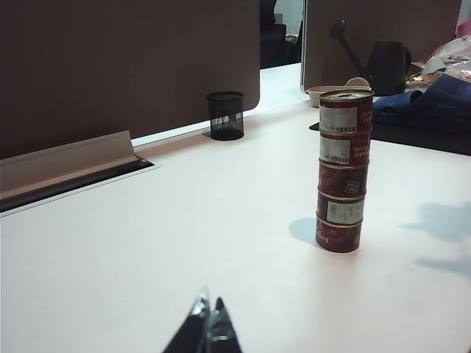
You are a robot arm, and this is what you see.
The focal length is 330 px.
the can at x=346, y=108 separation from fingertips = 0.274 m.
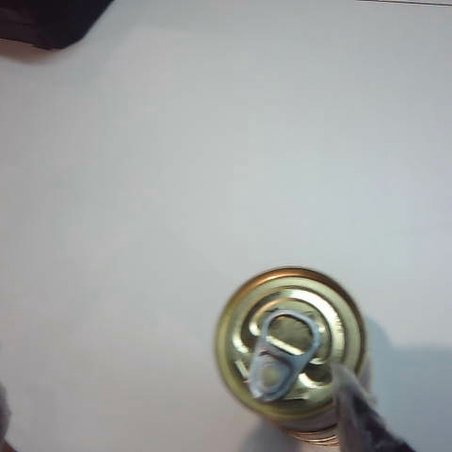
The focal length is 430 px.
the can separation from fingertips = 0.074 m.
